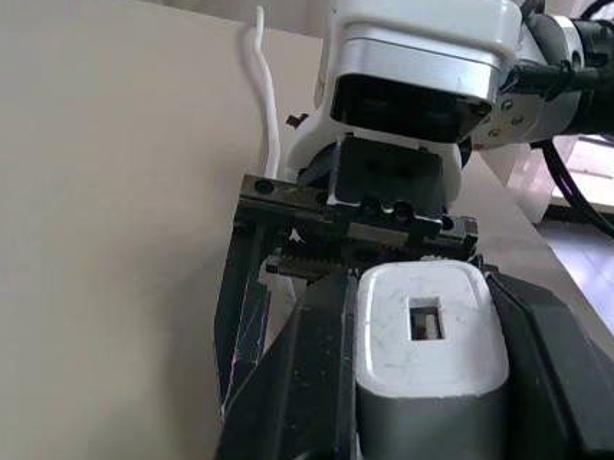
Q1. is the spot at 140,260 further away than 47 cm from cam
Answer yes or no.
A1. no

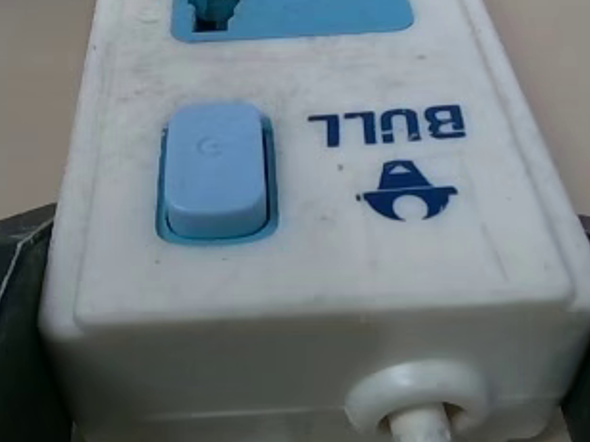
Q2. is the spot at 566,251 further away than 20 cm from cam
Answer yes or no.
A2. no

